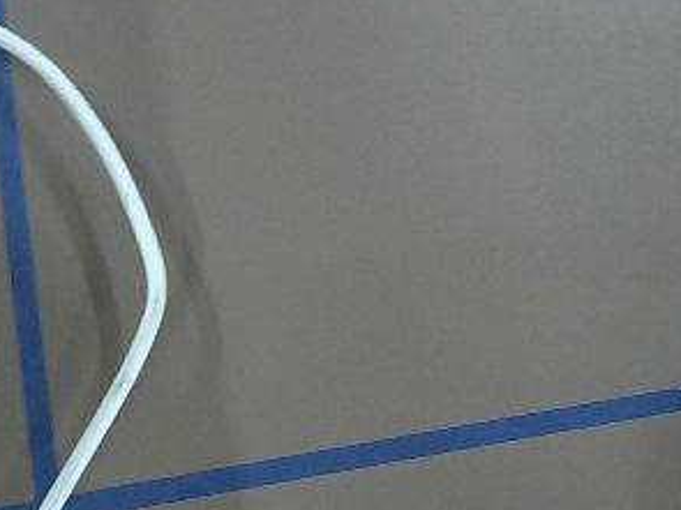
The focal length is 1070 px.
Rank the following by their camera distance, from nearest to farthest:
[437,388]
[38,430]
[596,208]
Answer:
[38,430]
[437,388]
[596,208]

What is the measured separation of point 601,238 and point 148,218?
7.90 inches

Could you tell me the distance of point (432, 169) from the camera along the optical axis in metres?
0.48

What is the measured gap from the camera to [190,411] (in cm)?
43.6

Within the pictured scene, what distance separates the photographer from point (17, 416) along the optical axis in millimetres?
425

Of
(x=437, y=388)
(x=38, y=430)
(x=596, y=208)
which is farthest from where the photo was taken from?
(x=596, y=208)

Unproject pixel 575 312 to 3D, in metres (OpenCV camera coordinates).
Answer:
(0.103, 0.025, 0.473)

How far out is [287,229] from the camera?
0.46 meters

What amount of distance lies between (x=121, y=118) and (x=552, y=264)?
199mm

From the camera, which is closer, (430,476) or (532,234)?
(430,476)

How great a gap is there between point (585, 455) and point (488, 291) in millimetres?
81

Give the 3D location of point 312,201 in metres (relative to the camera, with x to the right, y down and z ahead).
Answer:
(-0.012, -0.023, 0.464)

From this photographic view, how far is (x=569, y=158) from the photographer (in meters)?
0.49

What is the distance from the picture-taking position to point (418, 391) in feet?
1.49

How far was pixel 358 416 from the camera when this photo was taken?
0.45m

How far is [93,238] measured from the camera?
17.54 inches

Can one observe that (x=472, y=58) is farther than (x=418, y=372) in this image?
Yes

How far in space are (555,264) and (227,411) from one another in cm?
15.8

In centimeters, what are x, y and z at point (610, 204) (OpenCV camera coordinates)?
(12.1, -2.3, 48.6)

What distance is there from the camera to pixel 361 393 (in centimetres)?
44.9

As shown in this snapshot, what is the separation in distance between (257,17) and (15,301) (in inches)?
6.46

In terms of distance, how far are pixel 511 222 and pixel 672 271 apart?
0.08 metres
